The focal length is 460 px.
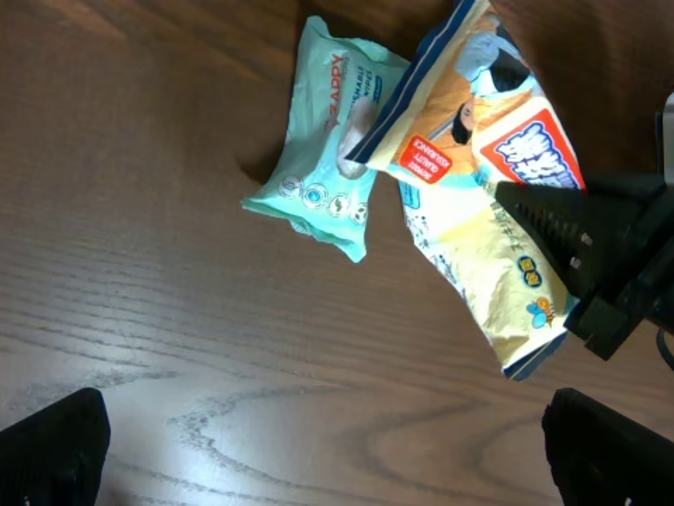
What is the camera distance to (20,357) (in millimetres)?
248

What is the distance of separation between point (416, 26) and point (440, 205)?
4.69 inches

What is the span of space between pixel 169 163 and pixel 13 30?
0.099 m

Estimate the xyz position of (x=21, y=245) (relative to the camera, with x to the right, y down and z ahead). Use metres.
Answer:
(-0.172, -0.004, 0.240)

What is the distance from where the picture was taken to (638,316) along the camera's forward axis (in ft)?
0.732

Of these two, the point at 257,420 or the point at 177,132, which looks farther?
the point at 257,420

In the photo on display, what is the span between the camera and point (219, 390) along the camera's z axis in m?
0.284

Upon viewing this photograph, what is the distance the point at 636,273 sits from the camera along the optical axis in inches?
8.90

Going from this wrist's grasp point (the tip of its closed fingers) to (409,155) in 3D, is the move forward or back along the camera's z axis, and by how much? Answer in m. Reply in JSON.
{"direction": "forward", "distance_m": 0.145}

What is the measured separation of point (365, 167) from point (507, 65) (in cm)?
8.6

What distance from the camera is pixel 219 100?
26.1cm

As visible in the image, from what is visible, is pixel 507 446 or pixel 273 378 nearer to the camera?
pixel 273 378

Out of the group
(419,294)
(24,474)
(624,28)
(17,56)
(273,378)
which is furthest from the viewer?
(624,28)

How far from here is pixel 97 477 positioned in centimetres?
9.4

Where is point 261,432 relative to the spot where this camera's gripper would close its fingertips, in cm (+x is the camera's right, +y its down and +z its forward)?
(-4.5, 8.3, 20.2)

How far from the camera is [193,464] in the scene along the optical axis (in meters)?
0.286

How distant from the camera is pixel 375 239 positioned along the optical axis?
302 millimetres

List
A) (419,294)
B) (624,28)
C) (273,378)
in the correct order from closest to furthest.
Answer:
(273,378)
(419,294)
(624,28)

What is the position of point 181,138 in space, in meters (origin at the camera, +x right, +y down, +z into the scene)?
(-0.089, -0.065, 0.257)

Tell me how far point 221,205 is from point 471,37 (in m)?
0.162

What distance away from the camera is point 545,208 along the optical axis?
252mm

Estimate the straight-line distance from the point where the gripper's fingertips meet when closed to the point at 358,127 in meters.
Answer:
0.187

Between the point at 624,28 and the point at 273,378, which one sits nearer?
the point at 273,378

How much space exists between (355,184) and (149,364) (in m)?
0.162

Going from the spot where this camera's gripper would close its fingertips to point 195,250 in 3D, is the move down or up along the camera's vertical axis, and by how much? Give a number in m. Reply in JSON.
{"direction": "up", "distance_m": 0.035}

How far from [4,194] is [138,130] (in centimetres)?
7.7

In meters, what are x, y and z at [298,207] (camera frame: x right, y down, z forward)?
(-0.021, -0.025, 0.250)
